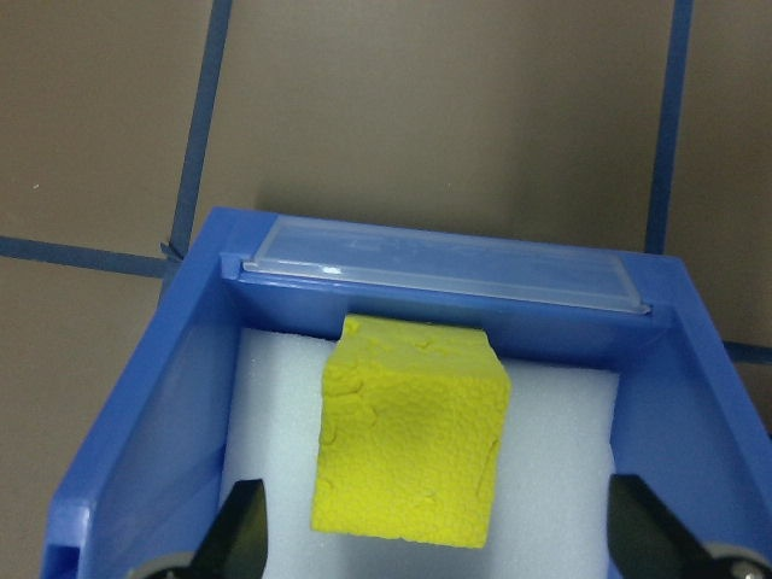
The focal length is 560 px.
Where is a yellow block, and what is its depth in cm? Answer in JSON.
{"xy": [409, 446], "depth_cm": 17.8}
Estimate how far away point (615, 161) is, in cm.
28.5
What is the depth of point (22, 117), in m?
0.286
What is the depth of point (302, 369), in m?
0.244
